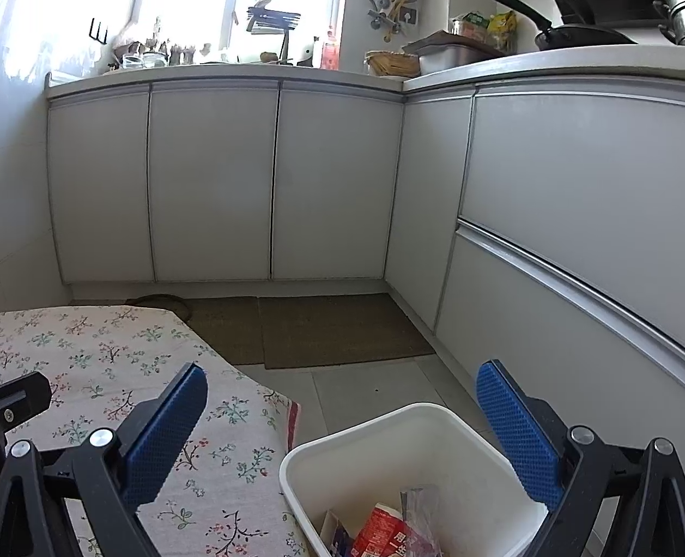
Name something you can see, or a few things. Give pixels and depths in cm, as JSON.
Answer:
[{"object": "black pan", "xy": [577, 35], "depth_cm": 44.9}, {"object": "trash", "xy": [392, 545], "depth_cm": 31.6}, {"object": "bin", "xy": [425, 417], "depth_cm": 38.0}]

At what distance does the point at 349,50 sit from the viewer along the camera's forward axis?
51.85 inches

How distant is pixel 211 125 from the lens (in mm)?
857

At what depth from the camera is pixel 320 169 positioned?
995mm

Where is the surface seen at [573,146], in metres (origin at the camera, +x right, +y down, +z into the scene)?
(0.363, -0.205, 0.407)

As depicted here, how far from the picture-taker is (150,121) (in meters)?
0.80

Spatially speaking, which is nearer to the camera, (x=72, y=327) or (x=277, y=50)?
(x=72, y=327)

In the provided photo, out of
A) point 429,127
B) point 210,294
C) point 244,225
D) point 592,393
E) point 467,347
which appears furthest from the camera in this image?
point 210,294

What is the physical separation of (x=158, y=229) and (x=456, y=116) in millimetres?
914

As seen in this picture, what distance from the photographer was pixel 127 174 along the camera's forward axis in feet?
2.75

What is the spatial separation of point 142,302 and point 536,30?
6.012 ft

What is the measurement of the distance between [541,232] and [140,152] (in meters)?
1.04

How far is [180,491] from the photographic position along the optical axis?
0.24 meters

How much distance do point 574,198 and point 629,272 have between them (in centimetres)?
15.1

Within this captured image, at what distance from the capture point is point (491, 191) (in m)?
0.62

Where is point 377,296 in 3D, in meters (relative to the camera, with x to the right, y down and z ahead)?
(0.131, 0.066, 1.245)

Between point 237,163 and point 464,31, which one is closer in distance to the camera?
point 237,163

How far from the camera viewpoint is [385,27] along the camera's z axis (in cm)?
128.6
